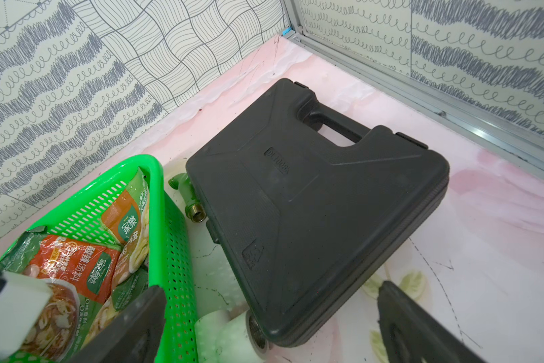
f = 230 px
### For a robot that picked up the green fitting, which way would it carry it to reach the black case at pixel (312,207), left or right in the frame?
right

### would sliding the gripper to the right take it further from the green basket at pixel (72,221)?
yes

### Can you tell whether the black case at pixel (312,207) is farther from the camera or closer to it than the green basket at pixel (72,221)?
closer

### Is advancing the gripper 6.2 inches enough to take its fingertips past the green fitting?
no

